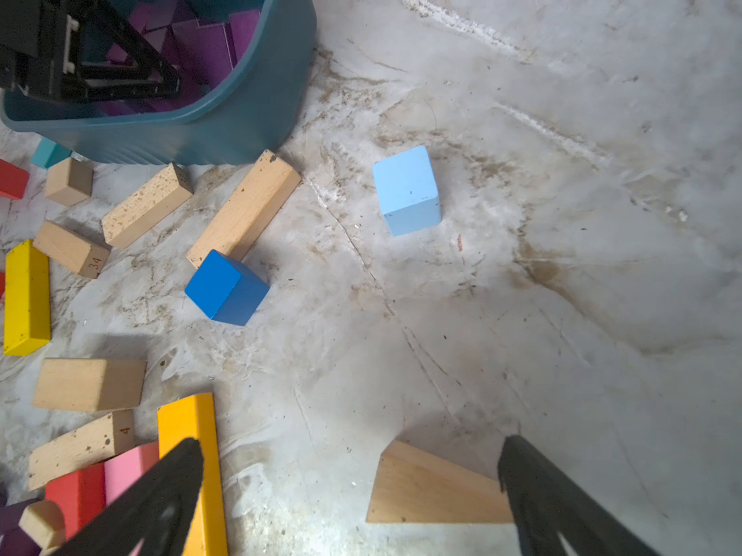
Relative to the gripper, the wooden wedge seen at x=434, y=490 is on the right.
